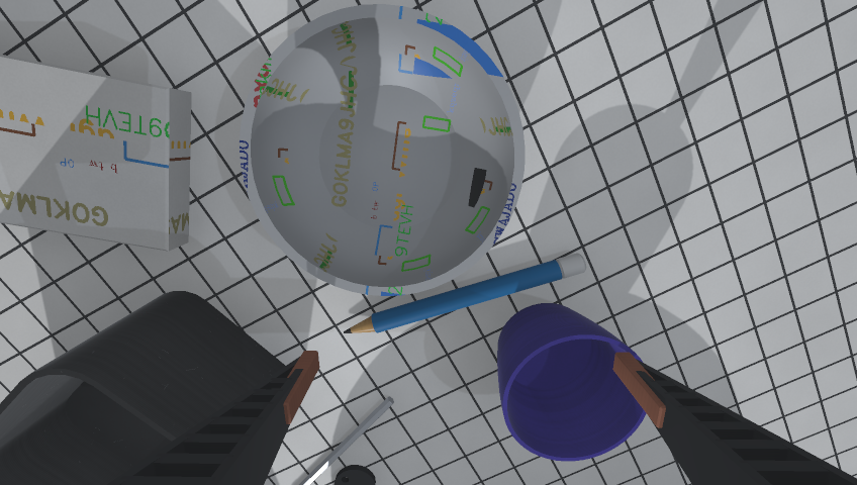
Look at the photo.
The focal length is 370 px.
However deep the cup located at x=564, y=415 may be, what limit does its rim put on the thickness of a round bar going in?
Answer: 5 centimetres
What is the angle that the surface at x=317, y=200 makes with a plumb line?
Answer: 54 deg
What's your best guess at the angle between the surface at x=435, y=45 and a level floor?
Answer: 72 deg
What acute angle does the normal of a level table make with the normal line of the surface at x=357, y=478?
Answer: 0 deg
